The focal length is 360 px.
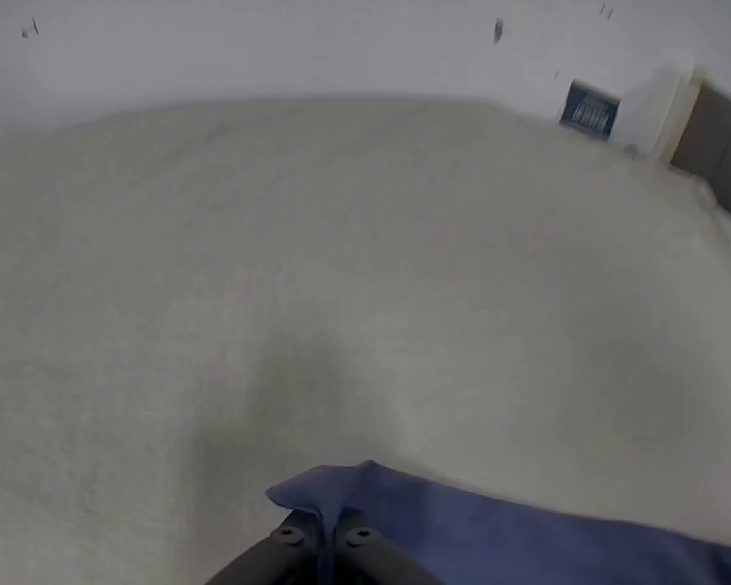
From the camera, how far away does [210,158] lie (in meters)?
0.36

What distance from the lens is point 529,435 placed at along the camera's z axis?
172 mm

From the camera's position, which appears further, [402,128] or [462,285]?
[402,128]

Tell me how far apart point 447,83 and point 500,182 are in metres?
0.46

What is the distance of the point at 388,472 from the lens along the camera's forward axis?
0.15 meters

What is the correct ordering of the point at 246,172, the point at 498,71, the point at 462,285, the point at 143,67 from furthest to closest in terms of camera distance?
1. the point at 498,71
2. the point at 143,67
3. the point at 246,172
4. the point at 462,285

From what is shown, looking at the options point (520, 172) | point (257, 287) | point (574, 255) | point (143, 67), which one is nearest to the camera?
point (257, 287)

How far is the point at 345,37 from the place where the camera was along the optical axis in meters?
0.61

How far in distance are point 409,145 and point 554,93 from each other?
0.59 m

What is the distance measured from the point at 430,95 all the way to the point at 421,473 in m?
0.77

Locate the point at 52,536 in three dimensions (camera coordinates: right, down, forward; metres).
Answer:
(-0.146, 0.108, 0.095)

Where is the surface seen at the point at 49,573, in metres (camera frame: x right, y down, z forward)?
(-0.143, 0.122, 0.082)

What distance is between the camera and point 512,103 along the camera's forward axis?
2.431ft

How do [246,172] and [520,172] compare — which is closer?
[246,172]

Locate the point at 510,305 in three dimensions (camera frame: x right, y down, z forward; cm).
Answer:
(10.1, 0.6, 24.0)

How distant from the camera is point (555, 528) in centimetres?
13.4

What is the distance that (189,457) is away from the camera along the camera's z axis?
0.14 meters

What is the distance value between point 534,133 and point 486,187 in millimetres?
349

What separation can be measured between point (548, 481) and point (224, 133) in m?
0.49

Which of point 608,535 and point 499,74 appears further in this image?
point 499,74

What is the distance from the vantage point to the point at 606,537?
13.0 cm

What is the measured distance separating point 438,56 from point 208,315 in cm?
73.3

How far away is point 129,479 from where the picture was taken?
126mm
